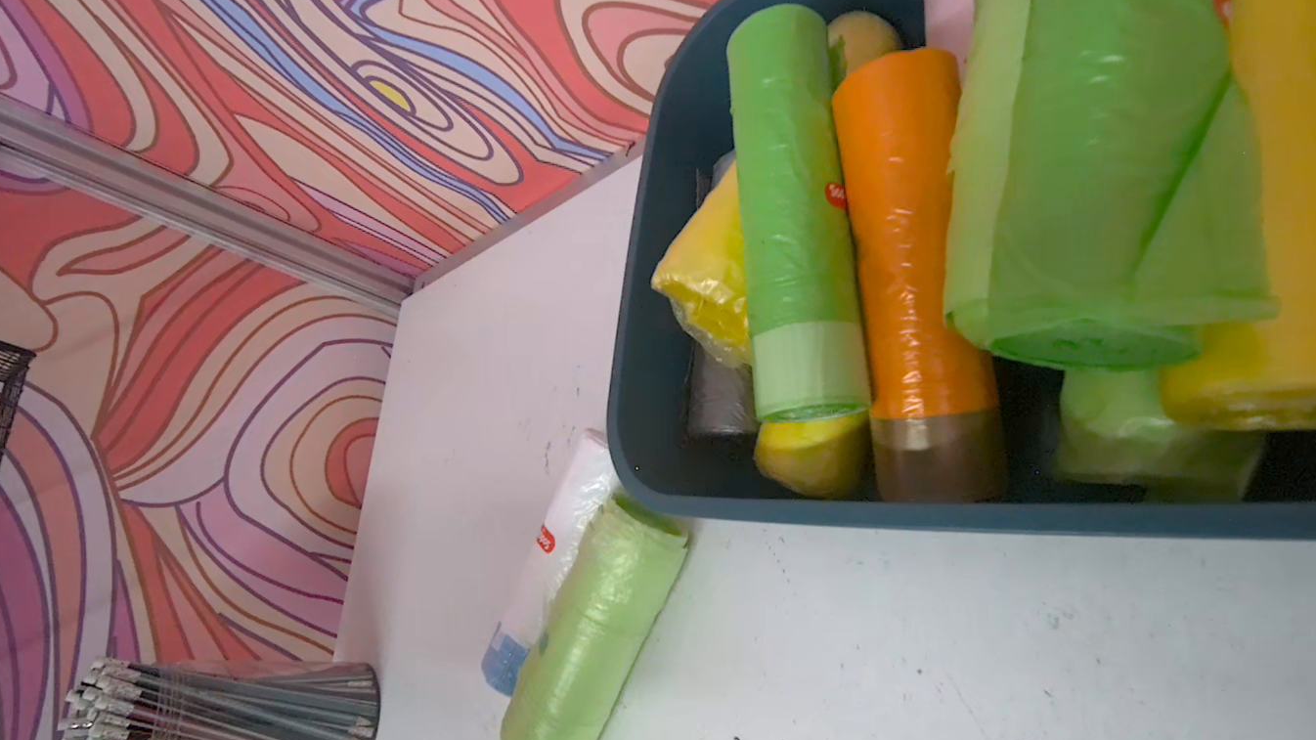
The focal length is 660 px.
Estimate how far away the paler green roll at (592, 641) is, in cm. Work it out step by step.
Real size ~ 5.0 cm
Edge pixels: (546, 620), (634, 661)
Size in the image = sqrt((634 - 546)**2 + (661 - 620)**2) = 97 px
Depth = focal length * real size / size in the image = 660 * 5.0 / 97 = 34.0 cm
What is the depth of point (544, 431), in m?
0.486
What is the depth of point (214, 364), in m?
0.637
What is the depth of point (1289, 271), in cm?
14.8
